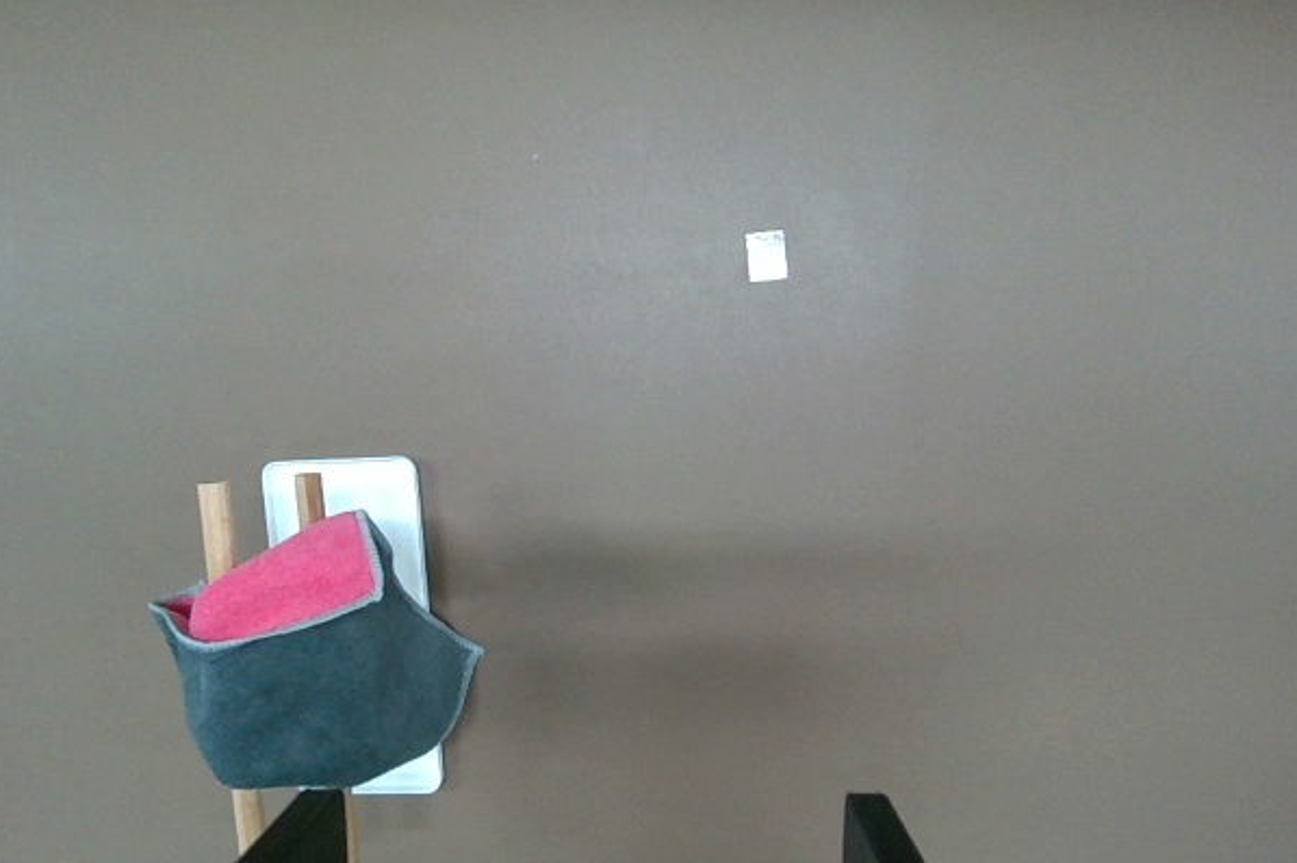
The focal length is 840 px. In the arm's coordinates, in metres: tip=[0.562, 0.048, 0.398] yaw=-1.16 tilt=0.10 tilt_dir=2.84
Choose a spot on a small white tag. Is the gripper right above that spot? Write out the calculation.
Small white tag: at (764, 243)
Where the gripper would land: (677, 485)
Gap right in the image ≈ 0.058 m
Gap up in the image ≈ 0.156 m
Image right, in the arm's axes = (cos(yaw), sin(yaw)) = (cos(-1.16), sin(-1.16)) = (0.399, -0.917)
Image up, in the arm's axes = (-sin(yaw), cos(yaw)) = (0.917, 0.399)
Move = gap right · image right + gap up · image up = 0.058 · (0.399, -0.917) + 0.156 · (0.917, 0.399) = (0.166, 0.009) m
New position = tip + move = (0.562, 0.048) + (0.166, 0.009) = (0.728, 0.057) m
Distance to move = √(0.166² + 0.009²) = 0.166 m
Lined up (within 0.02 m)? 0.166 ≥ 0.02, so no
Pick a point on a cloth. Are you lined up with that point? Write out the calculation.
Cloth: at (322, 677)
Where the gripper would land: (677, 485)
Gap right in the image ≈ -0.196 m
Gap up in the image ≈ -0.088 m
Image right, in the arm's axes = (cos(yaw), sin(yaw)) = (cos(-1.16), sin(-1.16)) = (0.399, -0.917)
Image up, in the arm's axes = (-sin(yaw), cos(yaw)) = (0.917, 0.399)
Move = gap right · image right + gap up · image up = -0.196 · (0.399, -0.917) + (-0.088) · (0.917, 0.399) = (-0.159, 0.145) m
New position = tip + move = (0.562, 0.048) + (-0.159, 0.145) = (0.403, 0.193) m
Distance to move = √((-0.159)² + 0.145²) = 0.215 m
Lined up (within 0.02 m)? 0.215 ≥ 0.02, so no
